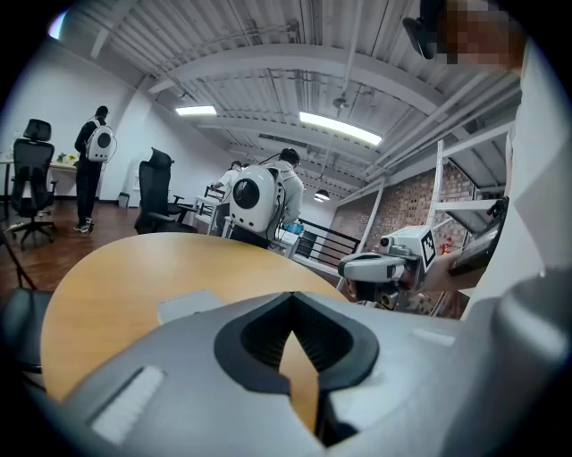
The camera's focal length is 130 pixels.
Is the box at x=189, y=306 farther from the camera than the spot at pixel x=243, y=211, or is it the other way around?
The spot at pixel x=243, y=211.
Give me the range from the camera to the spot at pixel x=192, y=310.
0.173 m.
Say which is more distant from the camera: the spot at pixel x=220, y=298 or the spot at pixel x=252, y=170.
The spot at pixel x=252, y=170.
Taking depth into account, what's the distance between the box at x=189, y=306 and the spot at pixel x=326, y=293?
0.405 m.
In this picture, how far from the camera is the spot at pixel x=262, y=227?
0.723 m.
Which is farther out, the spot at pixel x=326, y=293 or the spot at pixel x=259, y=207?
The spot at pixel x=259, y=207.
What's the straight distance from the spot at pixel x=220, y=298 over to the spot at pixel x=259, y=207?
0.514 m.
